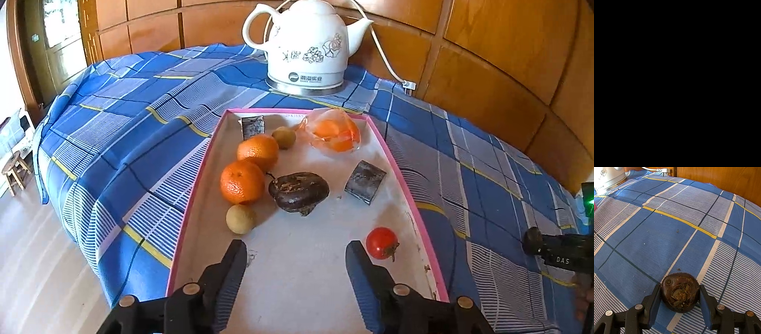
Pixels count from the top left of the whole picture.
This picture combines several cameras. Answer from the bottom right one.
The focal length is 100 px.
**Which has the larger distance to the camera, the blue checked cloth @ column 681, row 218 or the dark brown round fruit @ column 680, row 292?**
blue checked cloth

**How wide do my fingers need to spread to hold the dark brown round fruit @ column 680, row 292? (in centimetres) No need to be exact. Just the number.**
4

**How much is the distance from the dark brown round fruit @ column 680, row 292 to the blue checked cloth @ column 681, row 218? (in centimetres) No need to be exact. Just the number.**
13

